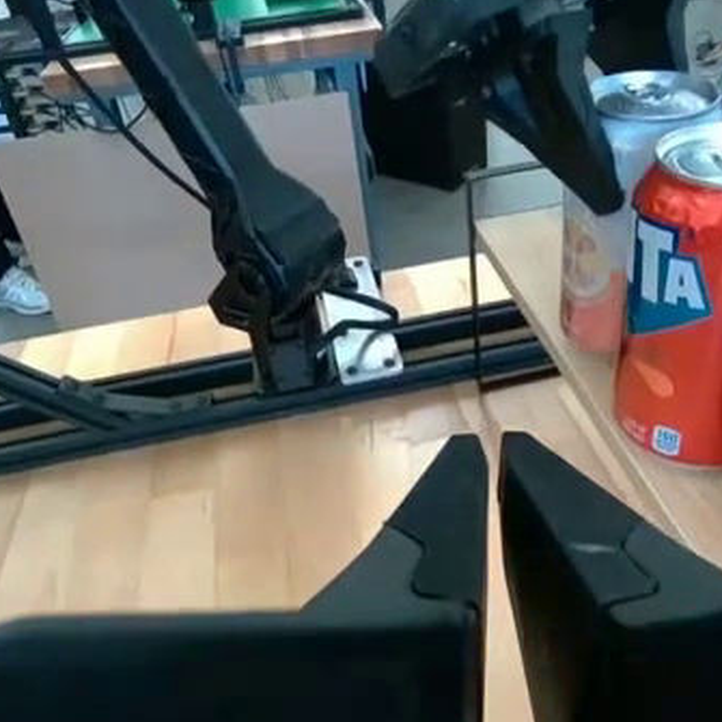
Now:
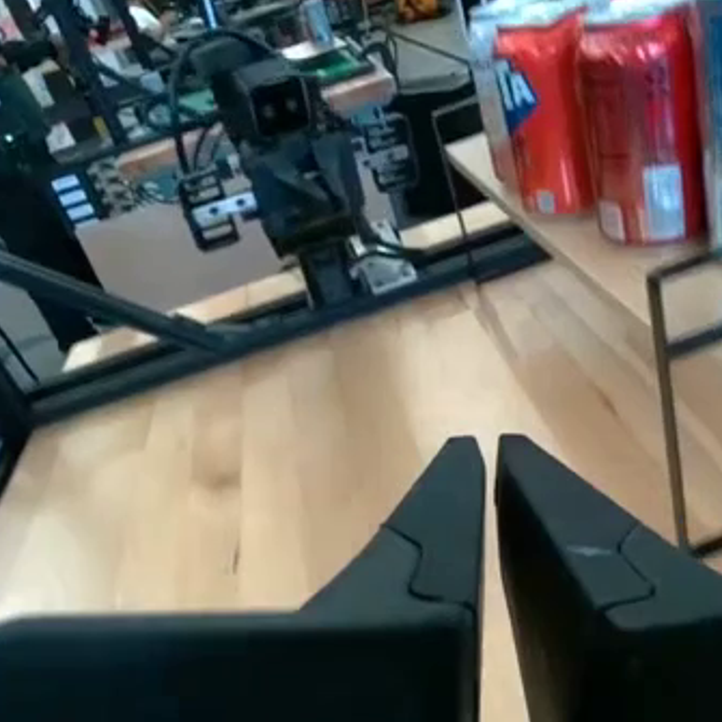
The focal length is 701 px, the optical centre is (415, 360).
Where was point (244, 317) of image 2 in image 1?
[164, 384]
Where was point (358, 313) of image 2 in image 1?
[319, 405]
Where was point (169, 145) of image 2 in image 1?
[112, 62]
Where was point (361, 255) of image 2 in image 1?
[333, 326]
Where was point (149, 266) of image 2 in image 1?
[69, 200]
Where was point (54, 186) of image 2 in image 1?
out of view
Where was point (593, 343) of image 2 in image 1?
hidden
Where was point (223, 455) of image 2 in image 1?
hidden
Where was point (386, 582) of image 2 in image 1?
on the gripper
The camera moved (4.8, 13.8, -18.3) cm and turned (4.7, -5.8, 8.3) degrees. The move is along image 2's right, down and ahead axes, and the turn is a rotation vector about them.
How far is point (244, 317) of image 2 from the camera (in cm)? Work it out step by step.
In image 1: (164, 384)
Lens distortion: small
Corrected for the turn = (164, 384) rotated by (-4.7, 5.8, -8.3) degrees = (250, 470)
Parallax in y = 470 - 317 = 153 px
Pixels from centre = 470 - 360 = 110 px
Depth = (focal length × move down - pixels from centre × move ahead) / parallax = (701 × 13.8 - 110 × (-18.3)) / 153 = (9673.8 - (-2013)) / 153 = 11686.8 / 153 = 76.4 cm
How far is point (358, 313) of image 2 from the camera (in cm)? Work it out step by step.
In image 1: (319, 405)
Lens distortion: small
Corrected for the turn = (319, 405) rotated by (-4.7, 5.8, -8.3) degrees = (401, 471)
Parallax in y = 471 - 313 = 158 px
Pixels from centre = 471 - 360 = 111 px
Depth = (focal length × move down - pixels from centre × move ahead) / parallax = (701 × 13.8 - 111 × (-18.3)) / 158 = (9673.8 - (-2031.3)) / 158 = 11705.1 / 158 = 74.1 cm
